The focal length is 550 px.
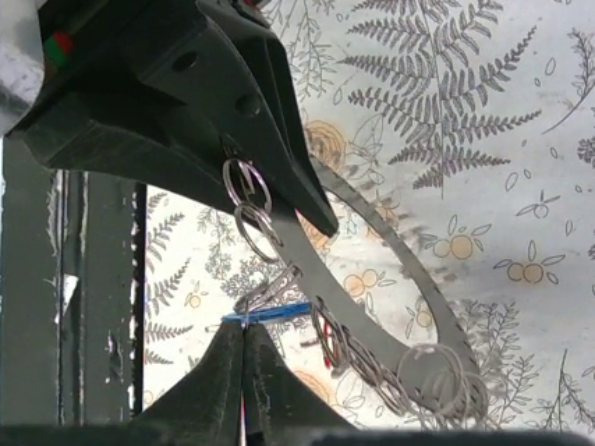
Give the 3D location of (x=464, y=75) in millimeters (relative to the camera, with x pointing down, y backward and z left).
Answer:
(-77, -305, -88)

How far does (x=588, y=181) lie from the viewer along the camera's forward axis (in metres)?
0.28

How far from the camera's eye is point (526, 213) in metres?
0.29

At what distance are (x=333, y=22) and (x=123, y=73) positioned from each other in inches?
8.33

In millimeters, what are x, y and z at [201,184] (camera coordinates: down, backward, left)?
(-13, -182, 32)

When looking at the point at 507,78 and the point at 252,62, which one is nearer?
the point at 252,62

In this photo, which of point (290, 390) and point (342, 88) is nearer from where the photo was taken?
point (290, 390)

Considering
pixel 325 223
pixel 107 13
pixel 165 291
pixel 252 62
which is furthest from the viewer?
pixel 165 291

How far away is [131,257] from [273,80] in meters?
0.20

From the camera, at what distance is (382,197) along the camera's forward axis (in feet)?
1.02

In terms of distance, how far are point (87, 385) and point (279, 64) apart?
10.40 inches

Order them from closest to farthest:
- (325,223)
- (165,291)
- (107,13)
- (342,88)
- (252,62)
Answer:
1. (107,13)
2. (252,62)
3. (325,223)
4. (342,88)
5. (165,291)

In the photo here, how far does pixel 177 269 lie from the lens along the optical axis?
34.7 cm

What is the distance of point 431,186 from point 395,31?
3.54 inches

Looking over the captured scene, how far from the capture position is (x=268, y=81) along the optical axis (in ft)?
0.64

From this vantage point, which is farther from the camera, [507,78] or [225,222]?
[225,222]

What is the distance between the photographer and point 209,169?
17.9 cm

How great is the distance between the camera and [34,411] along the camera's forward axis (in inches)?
14.52

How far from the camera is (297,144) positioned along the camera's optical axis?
0.22 meters

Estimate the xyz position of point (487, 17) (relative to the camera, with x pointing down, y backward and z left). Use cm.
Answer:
(-10.7, -30.5, -9.9)

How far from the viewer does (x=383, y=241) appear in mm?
310

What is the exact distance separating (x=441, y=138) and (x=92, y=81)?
0.694 ft

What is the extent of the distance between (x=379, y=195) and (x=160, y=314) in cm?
15.8
